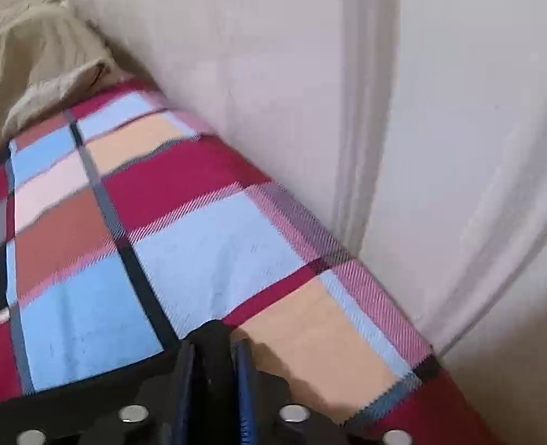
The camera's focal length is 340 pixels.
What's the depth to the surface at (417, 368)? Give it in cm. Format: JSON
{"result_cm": 11.3}

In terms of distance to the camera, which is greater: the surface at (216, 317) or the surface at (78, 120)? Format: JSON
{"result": "surface at (78, 120)"}

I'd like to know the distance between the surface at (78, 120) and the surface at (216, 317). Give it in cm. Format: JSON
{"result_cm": 23.0}

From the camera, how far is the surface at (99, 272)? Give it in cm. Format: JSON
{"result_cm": 13.7}

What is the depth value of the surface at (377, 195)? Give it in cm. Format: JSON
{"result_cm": 14.0}

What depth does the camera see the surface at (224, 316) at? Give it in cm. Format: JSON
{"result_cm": 12.8}

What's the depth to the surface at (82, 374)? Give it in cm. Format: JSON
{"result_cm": 10.4}

